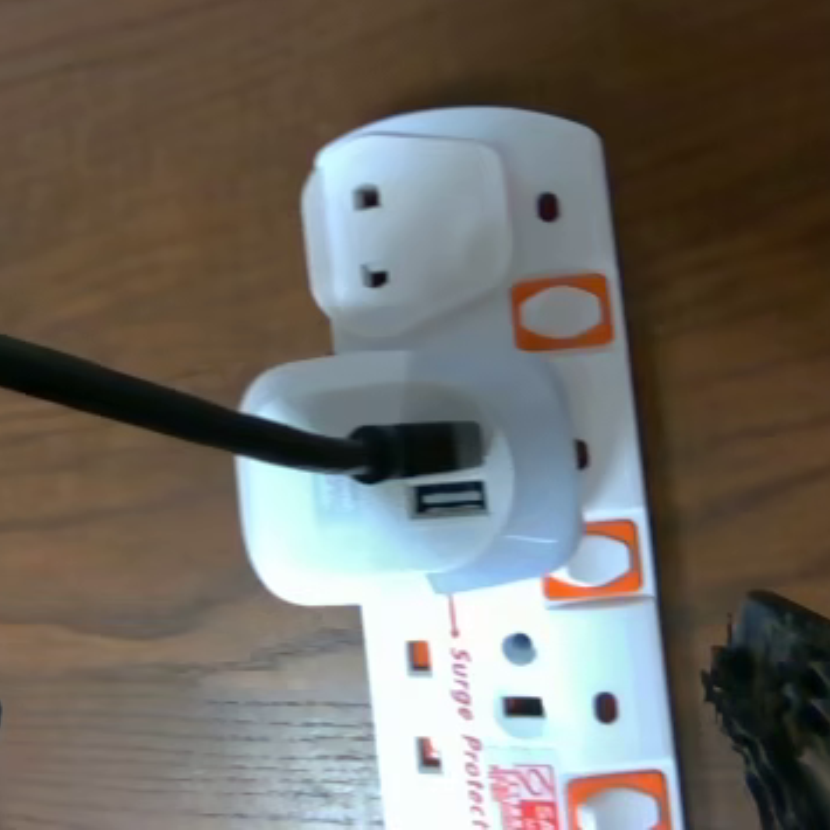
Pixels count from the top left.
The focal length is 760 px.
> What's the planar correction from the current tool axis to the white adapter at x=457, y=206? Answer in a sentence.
Move the gripper 3.0 centimeters to the right and 4.2 centimeters up.
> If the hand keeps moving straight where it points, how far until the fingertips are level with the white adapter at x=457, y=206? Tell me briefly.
9.8 centimeters from the fingertips.
